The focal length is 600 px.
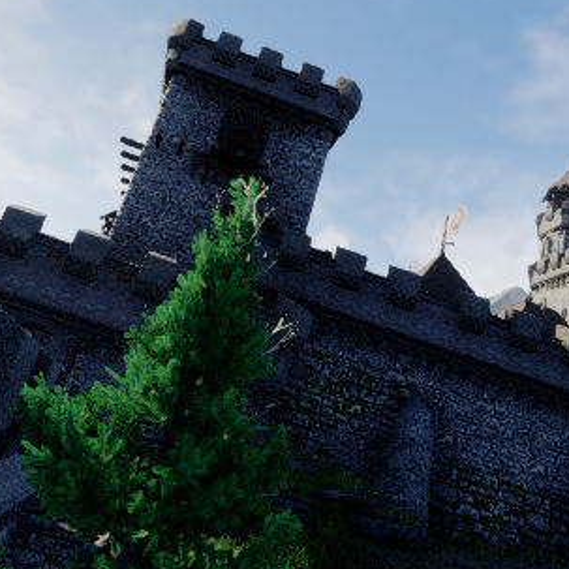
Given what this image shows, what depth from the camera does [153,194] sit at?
31.4m

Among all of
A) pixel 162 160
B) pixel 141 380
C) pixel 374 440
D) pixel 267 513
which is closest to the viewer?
pixel 141 380

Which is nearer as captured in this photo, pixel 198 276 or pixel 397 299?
pixel 198 276

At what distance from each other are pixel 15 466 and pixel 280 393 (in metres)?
16.4

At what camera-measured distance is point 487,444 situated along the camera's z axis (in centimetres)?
3107

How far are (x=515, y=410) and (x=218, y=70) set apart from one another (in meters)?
24.2

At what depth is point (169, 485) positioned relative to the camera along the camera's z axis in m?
6.39

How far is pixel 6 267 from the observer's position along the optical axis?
2384 cm

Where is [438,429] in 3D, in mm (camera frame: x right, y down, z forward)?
(7452, 6985, 30593)

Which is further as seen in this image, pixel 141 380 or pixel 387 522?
pixel 387 522

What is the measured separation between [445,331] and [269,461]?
26.1 metres

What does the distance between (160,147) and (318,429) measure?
1680 cm

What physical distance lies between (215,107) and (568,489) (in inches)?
1067

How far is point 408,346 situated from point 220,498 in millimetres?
25738

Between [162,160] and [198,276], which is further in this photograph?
[162,160]

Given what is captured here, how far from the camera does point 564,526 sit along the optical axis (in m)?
31.1

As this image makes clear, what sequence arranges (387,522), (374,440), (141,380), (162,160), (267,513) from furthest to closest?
(162,160) → (374,440) → (387,522) → (267,513) → (141,380)

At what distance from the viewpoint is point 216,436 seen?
20.1ft

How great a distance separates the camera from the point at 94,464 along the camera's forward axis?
236 inches

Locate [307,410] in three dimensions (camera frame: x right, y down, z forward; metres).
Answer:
(0.98, 5.87, 29.10)

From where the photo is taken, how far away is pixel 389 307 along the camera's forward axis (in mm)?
30851

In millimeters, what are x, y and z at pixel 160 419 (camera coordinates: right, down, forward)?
(-1444, 1535, 6957)

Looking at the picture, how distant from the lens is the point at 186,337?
711 centimetres
